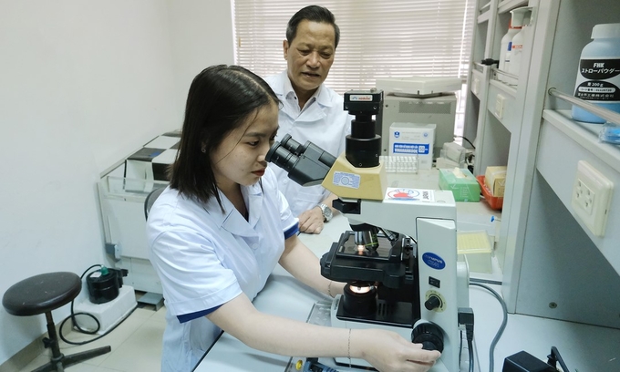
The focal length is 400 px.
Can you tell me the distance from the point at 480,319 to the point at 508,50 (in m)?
1.02

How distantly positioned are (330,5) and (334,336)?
272 centimetres

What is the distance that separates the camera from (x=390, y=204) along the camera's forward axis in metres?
0.75

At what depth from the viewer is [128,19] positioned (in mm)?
2668

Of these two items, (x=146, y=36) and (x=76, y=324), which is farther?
(x=146, y=36)

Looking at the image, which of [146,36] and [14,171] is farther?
[146,36]

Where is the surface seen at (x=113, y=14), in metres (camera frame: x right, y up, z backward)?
(-1.25, 1.10, -2.54)

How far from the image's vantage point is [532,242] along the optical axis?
980 mm

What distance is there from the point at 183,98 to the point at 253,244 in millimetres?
2489

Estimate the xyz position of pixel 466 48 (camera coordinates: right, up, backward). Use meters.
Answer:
(1.11, 0.97, -2.82)

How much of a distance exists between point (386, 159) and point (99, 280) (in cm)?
181

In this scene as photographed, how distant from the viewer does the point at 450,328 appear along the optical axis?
773 mm

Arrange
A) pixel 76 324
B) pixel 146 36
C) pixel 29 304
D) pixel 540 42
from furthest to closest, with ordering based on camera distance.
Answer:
pixel 146 36
pixel 76 324
pixel 29 304
pixel 540 42

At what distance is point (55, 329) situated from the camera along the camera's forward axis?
2.02m

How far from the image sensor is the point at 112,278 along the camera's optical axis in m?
2.35

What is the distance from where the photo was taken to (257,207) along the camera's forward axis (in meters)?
1.08

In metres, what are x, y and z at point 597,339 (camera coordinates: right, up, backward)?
(0.68, -0.37, -0.95)

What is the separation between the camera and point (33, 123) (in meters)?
2.05

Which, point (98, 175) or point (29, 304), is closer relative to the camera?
point (29, 304)

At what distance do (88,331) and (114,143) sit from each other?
1.16 m

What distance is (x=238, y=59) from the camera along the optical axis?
3.26 metres

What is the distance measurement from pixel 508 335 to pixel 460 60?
92.8 inches

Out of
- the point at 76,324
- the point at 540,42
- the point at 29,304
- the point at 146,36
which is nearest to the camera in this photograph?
the point at 540,42
